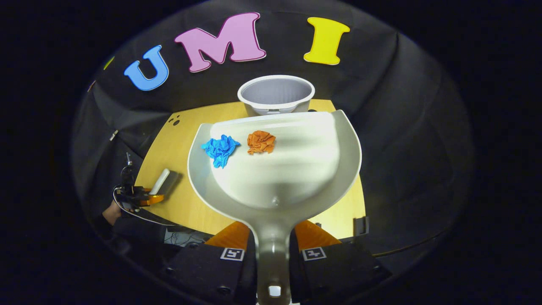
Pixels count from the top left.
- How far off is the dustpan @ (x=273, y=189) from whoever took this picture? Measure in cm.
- Roughly 15.0 cm.
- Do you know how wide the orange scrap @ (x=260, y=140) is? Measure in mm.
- Somewhere near 34 mm.
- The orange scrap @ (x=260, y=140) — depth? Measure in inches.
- Estimated at 6.7 in.
